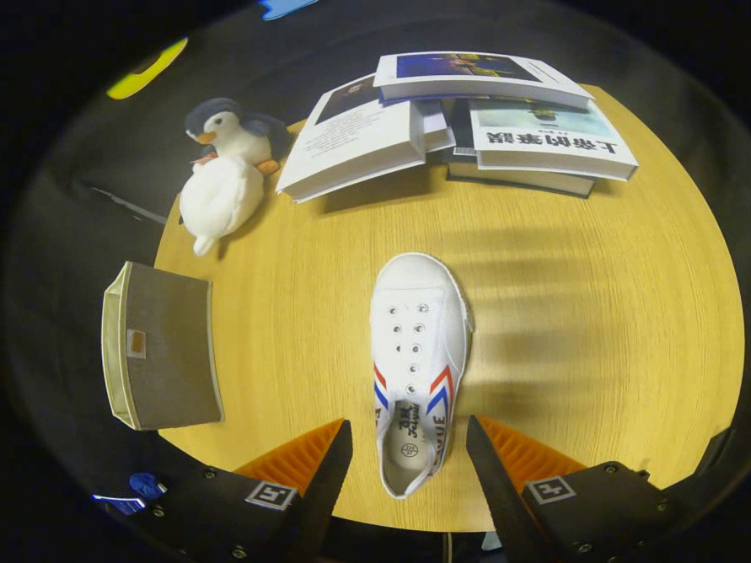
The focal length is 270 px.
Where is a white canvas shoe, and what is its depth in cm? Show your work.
Location: (416, 362)
Endpoints: (373, 375), (463, 375)
Span in pixels = 463 - 373 = 90 px
Physical span ≈ 7.4 cm
Distance = focal length * physical span / span in pixels = 270 * 7.4 / 90 = 22.2 cm
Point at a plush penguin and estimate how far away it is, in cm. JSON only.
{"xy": [244, 143], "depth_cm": 30.6}
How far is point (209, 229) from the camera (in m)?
0.331
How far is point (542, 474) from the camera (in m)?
0.075
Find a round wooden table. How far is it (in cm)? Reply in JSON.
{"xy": [602, 337], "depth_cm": 21.0}
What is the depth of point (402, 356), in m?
0.215
